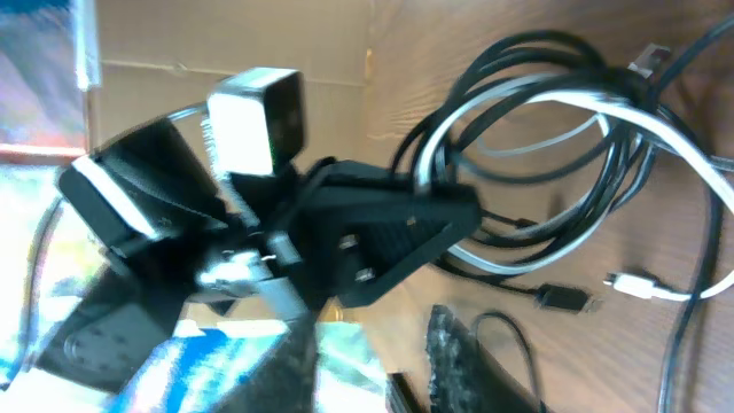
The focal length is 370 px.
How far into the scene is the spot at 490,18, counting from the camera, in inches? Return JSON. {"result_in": 14.4}
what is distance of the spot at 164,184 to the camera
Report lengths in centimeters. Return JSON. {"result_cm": 20.7}
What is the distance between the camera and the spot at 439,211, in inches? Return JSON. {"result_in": 6.5}
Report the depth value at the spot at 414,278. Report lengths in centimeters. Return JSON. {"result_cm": 55.3}
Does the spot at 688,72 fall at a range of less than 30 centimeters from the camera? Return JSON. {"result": true}
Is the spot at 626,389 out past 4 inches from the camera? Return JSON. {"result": true}
